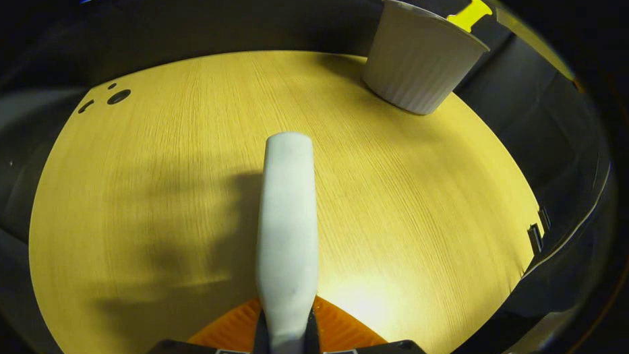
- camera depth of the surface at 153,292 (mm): 119
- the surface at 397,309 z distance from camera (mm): 159
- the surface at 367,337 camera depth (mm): 75
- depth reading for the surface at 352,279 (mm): 169
